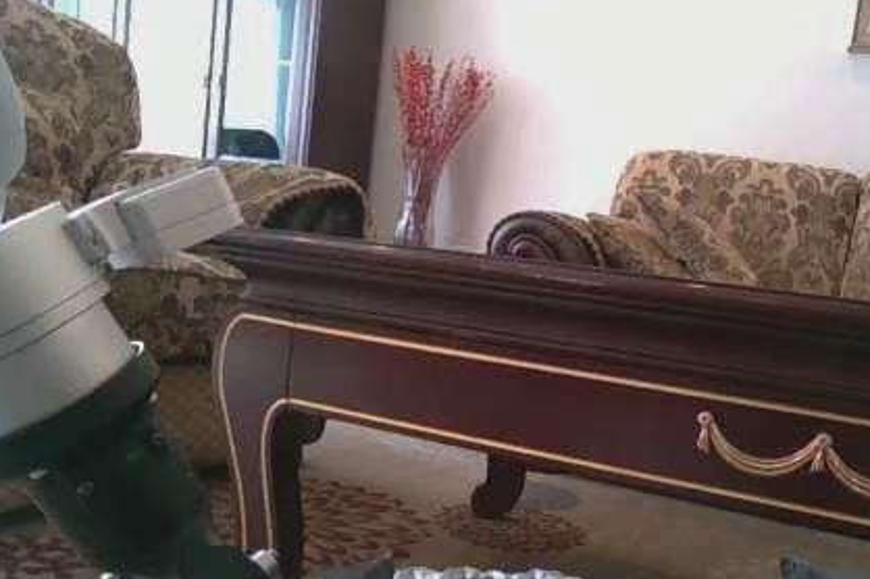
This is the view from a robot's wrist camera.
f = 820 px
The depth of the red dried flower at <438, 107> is 307.1 cm.
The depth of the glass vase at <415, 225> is 307.0 cm.
